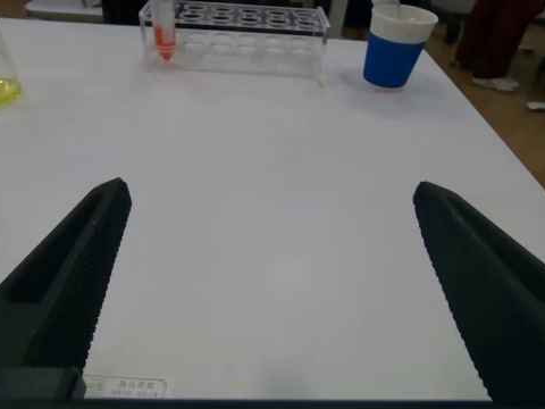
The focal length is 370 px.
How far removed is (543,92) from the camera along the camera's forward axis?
7.632 feet

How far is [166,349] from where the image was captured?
22.3 cm

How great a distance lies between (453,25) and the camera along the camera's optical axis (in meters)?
2.733

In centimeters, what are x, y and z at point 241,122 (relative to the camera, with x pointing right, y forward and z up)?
(-3.6, 42.1, 9.4)

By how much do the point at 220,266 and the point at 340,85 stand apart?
0.342 m

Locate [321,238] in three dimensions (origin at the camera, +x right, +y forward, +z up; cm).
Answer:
(4.0, 30.5, -2.7)

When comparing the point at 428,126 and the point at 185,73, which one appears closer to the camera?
the point at 428,126

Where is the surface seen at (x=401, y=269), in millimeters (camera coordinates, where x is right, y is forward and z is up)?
(99, 291, -50)

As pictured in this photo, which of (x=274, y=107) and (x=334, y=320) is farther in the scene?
(x=274, y=107)

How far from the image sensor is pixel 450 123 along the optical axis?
464 mm

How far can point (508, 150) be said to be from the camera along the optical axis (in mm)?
430

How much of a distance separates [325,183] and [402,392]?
19.0 cm

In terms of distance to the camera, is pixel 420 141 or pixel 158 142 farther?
pixel 420 141

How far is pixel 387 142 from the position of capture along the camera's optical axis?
0.420 meters

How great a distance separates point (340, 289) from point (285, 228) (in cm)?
6.7

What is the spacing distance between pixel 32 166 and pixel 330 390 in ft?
1.051

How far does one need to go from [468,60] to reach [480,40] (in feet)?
0.457

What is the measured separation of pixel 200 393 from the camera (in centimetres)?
20.7

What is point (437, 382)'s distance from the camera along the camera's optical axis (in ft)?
0.756

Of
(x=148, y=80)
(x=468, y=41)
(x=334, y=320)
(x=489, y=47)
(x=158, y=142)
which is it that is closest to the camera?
(x=334, y=320)

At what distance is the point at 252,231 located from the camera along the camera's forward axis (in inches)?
11.94

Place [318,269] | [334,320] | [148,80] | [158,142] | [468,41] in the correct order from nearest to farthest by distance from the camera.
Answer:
[334,320] < [318,269] < [158,142] < [148,80] < [468,41]

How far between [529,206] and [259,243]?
0.263m
